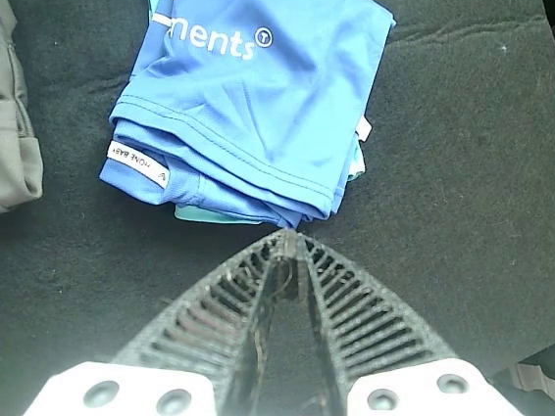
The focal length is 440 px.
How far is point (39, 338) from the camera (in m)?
0.28
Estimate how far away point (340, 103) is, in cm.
32.2
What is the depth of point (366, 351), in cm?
8.8
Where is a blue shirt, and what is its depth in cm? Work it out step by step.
Pixel: (255, 94)
Edge pixels: (139, 52), (357, 130)
Apparent size = √((357 - 139)² + (130 - 52)²) = 232 px
True size ≈ 16.0 cm
Depth = focal length × true size / apparent size = 440 × 16.0 / 232 = 30.3 cm
